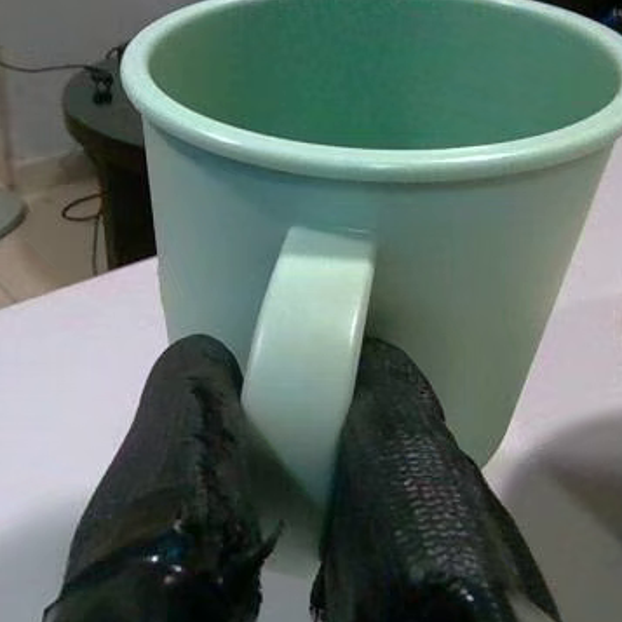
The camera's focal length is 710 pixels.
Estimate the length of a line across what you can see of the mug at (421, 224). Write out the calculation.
Actual span ≈ 6.5 cm
Opposite edges: (160, 271), (592, 194)
Span in pixels = √((592 - 160)² + (271 - 194)²) = 439 px
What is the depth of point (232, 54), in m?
0.142
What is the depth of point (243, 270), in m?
0.096
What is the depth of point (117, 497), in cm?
6.4
